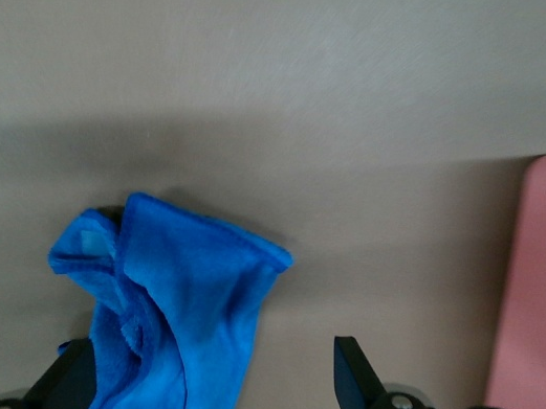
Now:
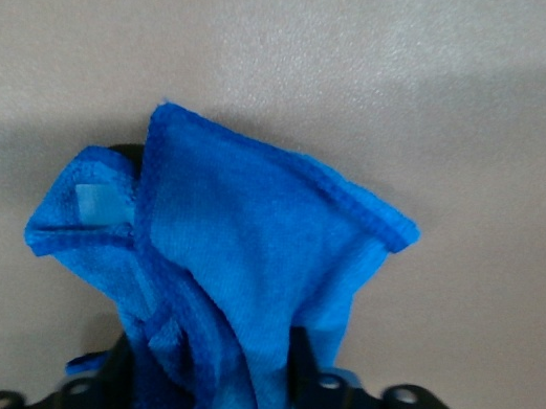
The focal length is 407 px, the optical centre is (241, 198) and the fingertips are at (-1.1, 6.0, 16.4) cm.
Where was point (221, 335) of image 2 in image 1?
[161, 327]
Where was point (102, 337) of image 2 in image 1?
[83, 328]
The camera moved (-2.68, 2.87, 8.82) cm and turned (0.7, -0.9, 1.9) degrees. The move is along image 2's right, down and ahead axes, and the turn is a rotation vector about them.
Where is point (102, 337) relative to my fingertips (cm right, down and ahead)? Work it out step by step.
Same point in image 1: (83, 328)
Lens distortion: small
With the camera's turn undone = (83, 328) rotated by (-0.7, 0.9, -1.9) degrees = (94, 338)
Shift in x = 94 - 102 = -8 px, too small to triangulate
Depth by eye: about 14.9 cm
Right of the camera = (x - centre x) * depth / focal length = (102 - 241) * 14.9 / 407 = -5.1 cm
Down from the camera = (y - centre y) * depth / focal length = (337 - 198) * 14.9 / 407 = 5.1 cm
Offset = (right, down, depth) - fingertips = (-5.1, 5.1, 14.9) - (-1.1, 6.0, 16.4) = (-4.0, -0.9, -1.5) cm
Would closing now pinch that exact spot? maybe
